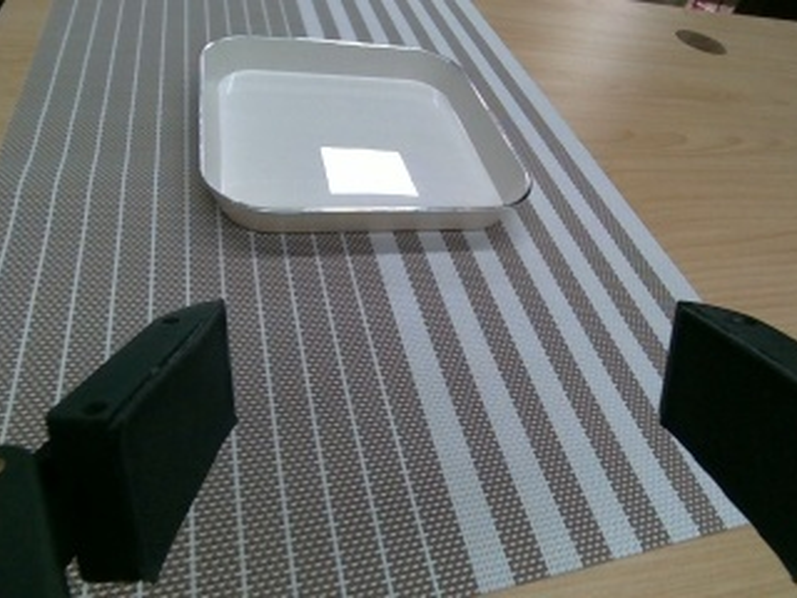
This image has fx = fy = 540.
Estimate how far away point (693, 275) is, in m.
0.265
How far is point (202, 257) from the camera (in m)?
0.213
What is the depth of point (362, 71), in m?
0.329
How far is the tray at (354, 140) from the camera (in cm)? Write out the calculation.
True size: about 15.4 cm
Edge pixels: (202, 134), (504, 134)
Size in the image = 504 - 202 = 302 px
Distance = focal length * true size / size in the image = 540 * 15.4 / 302 = 27.5 cm
